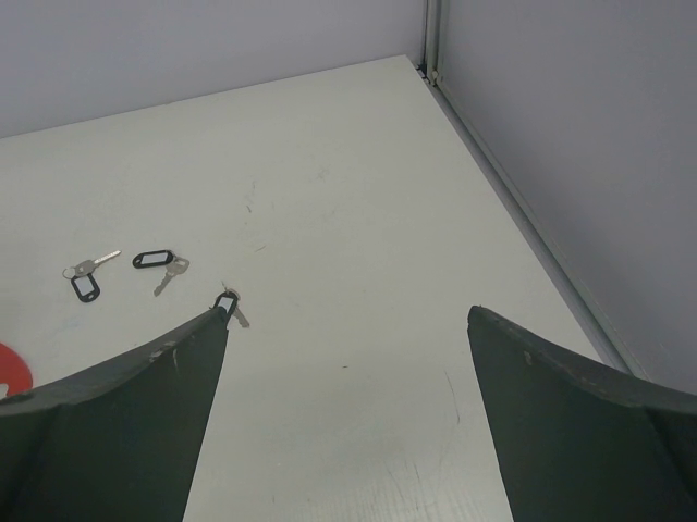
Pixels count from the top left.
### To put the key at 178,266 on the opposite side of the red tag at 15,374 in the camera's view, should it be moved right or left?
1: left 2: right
1

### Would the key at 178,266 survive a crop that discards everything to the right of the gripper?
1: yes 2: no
1

